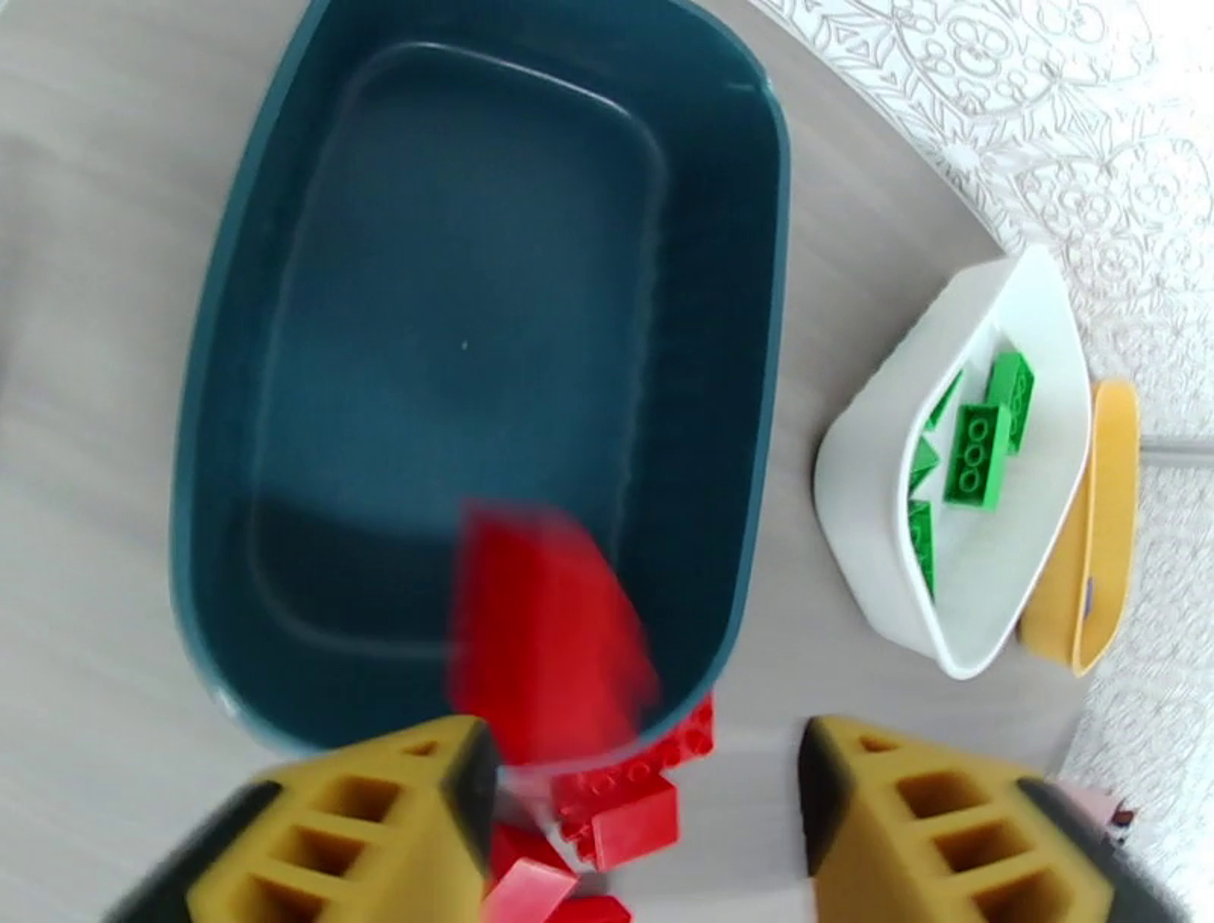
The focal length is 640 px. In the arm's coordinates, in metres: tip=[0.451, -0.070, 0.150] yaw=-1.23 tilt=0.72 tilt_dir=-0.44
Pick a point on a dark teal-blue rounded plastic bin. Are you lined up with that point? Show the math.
Dark teal-blue rounded plastic bin: at (495, 280)
Spot straight below the gripper: (421, 593)
Gap right in the image ≈ 0.024 m
Gap up in the image ≈ 0.107 m
Image right, in the arm's axes = (cos(yaw), sin(yaw)) = (cos(-1.23), sin(-1.23)) = (0.334, -0.942)
Image up, in the arm's axes = (-sin(yaw), cos(yaw)) = (0.942, 0.334)
Move = gap right × image right + gap up × image up = 0.024 × (0.334, -0.942) + 0.107 × (0.942, 0.334) = (0.109, 0.013) m
New position = tip + move = (0.451, -0.070) + (0.109, 0.013) = (0.560, -0.057) m
Distance to move = √(0.109² + 0.013²) = 0.110 m
Lined up (within 0.02 m)? 0.110 ≥ 0.02, so no
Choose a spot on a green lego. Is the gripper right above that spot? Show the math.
Green lego: at (984, 424)
Spot straight below the gripper: (421, 593)
Gap right in the image ≈ 0.323 m
Gap up in the image ≈ 0.066 m
Image right, in the arm's axes = (cos(yaw), sin(yaw)) = (cos(-1.23), sin(-1.23)) = (0.334, -0.942)
Image up, in the arm's axes = (-sin(yaw), cos(yaw)) = (0.942, 0.334)
Move = gap right × image right + gap up × image up = 0.323 × (0.334, -0.942) + 0.066 × (0.942, 0.334) = (0.170, -0.282) m
New position = tip + move = (0.451, -0.070) + (0.170, -0.282) = (0.621, -0.352) m
Distance to move = √(0.170² + (-0.282)²) = 0.329 m
Lined up (within 0.02 m)? 0.329 ≥ 0.02, so no
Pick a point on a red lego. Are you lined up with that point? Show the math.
Red lego: at (533, 879)
Spot straight below the gripper: (421, 593)
Gap right in the image ≈ 0.025 m
Gap up in the image ≈ -0.113 m
Image right, in the arm's axes = (cos(yaw), sin(yaw)) = (cos(-1.23), sin(-1.23)) = (0.334, -0.942)
Image up, in the arm's axes = (-sin(yaw), cos(yaw)) = (0.942, 0.334)
Move = gap right × image right + gap up × image up = 0.025 × (0.334, -0.942) + (-0.113) × (0.942, 0.334) = (-0.098, -0.061) m
New position = tip + move = (0.451, -0.070) + (-0.098, -0.061) = (0.353, -0.131) m
Distance to move = √((-0.098)² + (-0.061)²) = 0.115 m
Lined up (within 0.02 m)? 0.115 ≥ 0.02, so no
